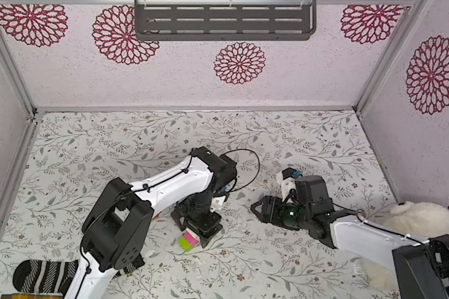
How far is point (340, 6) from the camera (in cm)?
99.1
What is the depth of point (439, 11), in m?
0.91
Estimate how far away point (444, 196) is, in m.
0.89
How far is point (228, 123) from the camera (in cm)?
120.6
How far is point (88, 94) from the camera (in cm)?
123.2
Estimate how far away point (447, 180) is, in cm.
89.0
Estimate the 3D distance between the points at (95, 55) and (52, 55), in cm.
13.5
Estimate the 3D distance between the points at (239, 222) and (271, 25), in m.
0.55
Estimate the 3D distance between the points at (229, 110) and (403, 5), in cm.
59.4
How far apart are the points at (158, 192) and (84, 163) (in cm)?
56.6
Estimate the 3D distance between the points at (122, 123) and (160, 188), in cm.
64.3
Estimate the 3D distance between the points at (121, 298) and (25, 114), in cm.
76.1
